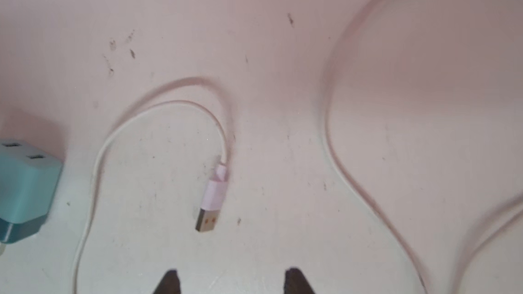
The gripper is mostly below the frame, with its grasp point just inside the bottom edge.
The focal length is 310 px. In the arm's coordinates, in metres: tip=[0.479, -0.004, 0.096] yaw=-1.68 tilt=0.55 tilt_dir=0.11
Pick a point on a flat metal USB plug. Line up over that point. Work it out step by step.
Flat metal USB plug: pixel (210, 206)
Spot straight below the gripper: (256, 218)
Gap right in the picture ≈ -0.024 m
Gap up in the picture ≈ 0.007 m
Picture right, in the arm's axes = (cos(yaw), sin(yaw)) = (cos(-1.68), sin(-1.68)) = (-0.109, -0.994)
Picture up, in the arm's axes = (-sin(yaw), cos(yaw)) = (0.994, -0.109)
Move = gap right × picture right + gap up × picture up = -0.024 × (-0.109, -0.994) + 0.007 × (0.994, -0.109) = (0.010, 0.023) m
New position = tip + move = (0.479, -0.004) + (0.010, 0.023) = (0.489, 0.019) m
Length of the move = √(0.010² + 0.023²) = 0.025 m
Lined up before the move (within 0.02 m)? 0.025 ≥ 0.02, so no
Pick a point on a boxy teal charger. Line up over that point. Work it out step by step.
Boxy teal charger: pixel (8, 192)
Spot straight below the gripper: (256, 218)
Gap right in the picture ≈ -0.138 m
Gap up in the picture ≈ 0.014 m
Picture right, in the arm's axes = (cos(yaw), sin(yaw)) = (cos(-1.68), sin(-1.68)) = (-0.109, -0.994)
Picture up, in the arm's axes = (-sin(yaw), cos(yaw)) = (0.994, -0.109)
Move = gap right × picture right + gap up × picture up = -0.138 × (-0.109, -0.994) + 0.014 × (0.994, -0.109) = (0.029, 0.136) m
New position = tip + move = (0.479, -0.004) + (0.029, 0.136) = (0.508, 0.132) m
Length of the move = √(0.029² + 0.136²) = 0.139 m
Lined up before the move (within 0.02 m)? 0.139 ≥ 0.02, so no
